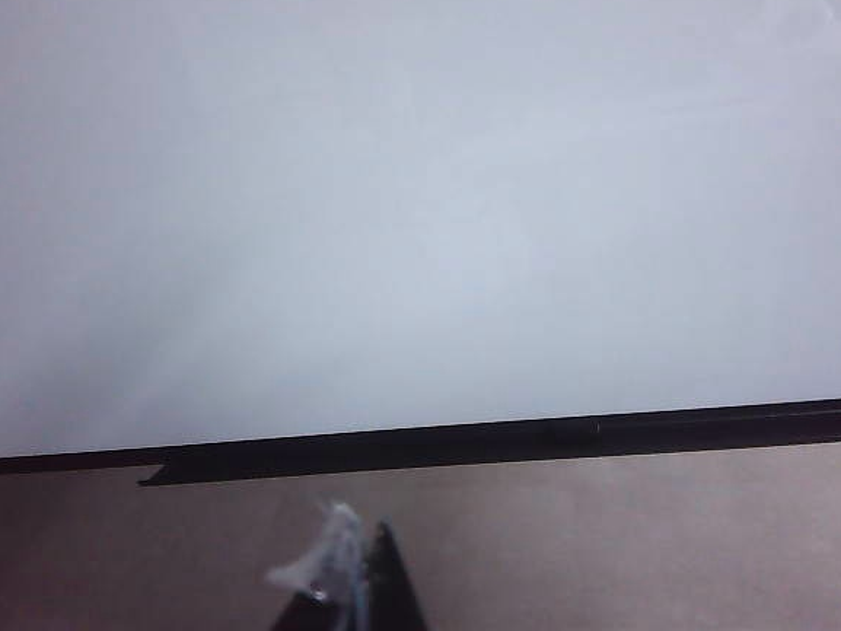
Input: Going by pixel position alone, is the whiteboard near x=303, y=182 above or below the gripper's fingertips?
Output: Above.
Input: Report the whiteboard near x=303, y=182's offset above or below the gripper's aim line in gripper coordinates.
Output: Down: 0.066 m.
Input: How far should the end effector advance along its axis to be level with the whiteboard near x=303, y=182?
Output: Approximately 0.327 m.
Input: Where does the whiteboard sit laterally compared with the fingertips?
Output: Left: 0.071 m.
